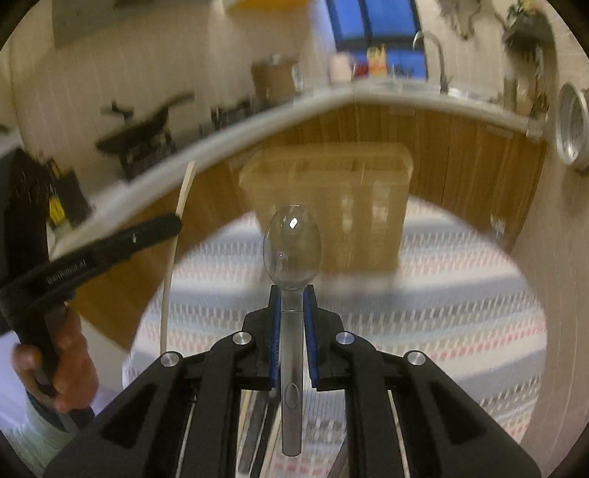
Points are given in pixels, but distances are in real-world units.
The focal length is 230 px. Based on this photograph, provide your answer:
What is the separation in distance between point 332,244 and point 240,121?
686 mm

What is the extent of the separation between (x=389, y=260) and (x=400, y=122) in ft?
3.285

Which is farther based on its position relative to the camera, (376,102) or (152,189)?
(376,102)

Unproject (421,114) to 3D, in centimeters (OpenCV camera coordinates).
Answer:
(60.1, -58.7, 86.2)

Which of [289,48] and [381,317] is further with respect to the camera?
[289,48]

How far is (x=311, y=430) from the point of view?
0.172m

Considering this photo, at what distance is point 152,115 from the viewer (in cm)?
55.3

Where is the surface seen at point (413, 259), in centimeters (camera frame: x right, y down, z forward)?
(16.7, 2.9, 29.7)

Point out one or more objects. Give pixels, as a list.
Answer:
- clear plastic spoon (292, 249)

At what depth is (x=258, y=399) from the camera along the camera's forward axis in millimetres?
206

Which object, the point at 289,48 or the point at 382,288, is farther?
the point at 289,48

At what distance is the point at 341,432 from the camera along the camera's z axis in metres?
0.165

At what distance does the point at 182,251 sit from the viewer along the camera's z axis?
2.092ft

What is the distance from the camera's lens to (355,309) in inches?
10.45

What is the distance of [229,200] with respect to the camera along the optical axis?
0.717 m

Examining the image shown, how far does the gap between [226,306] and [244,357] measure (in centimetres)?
25.5

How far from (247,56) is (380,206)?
1440 millimetres

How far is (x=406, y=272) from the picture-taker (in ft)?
0.936
